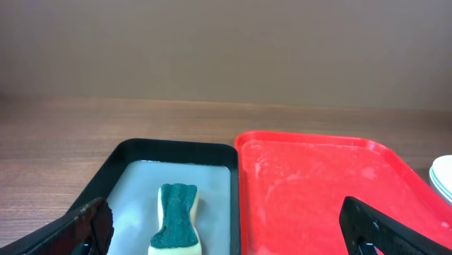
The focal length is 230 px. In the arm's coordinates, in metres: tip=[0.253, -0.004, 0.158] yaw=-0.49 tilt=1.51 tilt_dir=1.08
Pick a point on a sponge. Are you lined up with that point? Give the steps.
Sponge: at (174, 241)
Where the gripper would land if lowered straight down: below the image
Offset right in the image ≈ -0.041 m
Offset up in the image ≈ 0.078 m
Image right, in the arm's axes = (cos(yaw), sin(yaw)) = (cos(-0.49), sin(-0.49)) = (0.882, -0.471)
Image up, in the arm's axes = (-sin(yaw), cos(yaw)) = (0.471, 0.882)
Move = offset right × image right + offset up × image up = -0.041 × (0.882, -0.471) + 0.078 × (0.471, 0.882) = (0.001, 0.088) m
New position = tip + move = (0.253, -0.004) + (0.001, 0.088) = (0.254, 0.084) m
Distance to move = √(0.001² + 0.088²) = 0.088 m
Lined up (within 0.02 m)? 0.088 ≥ 0.02, so no
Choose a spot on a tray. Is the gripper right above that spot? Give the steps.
Tray: at (304, 169)
Where the gripper would land if lowered straight down: below the image
Offset right in the image ≈ 0.142 m
Offset up in the image ≈ 0.235 m
Image right, in the arm's axes = (cos(yaw), sin(yaw)) = (cos(-0.49), sin(-0.49)) = (0.882, -0.471)
Image up, in the arm's axes = (-sin(yaw), cos(yaw)) = (0.471, 0.882)
Move = offset right × image right + offset up × image up = 0.142 × (0.882, -0.471) + 0.235 × (0.471, 0.882) = (0.236, 0.140) m
New position = tip + move = (0.253, -0.004) + (0.236, 0.140) = (0.489, 0.136) m
Distance to move = √(0.236² + 0.140²) = 0.274 m
Lined up (within 0.02 m)? 0.274 ≥ 0.02, so no
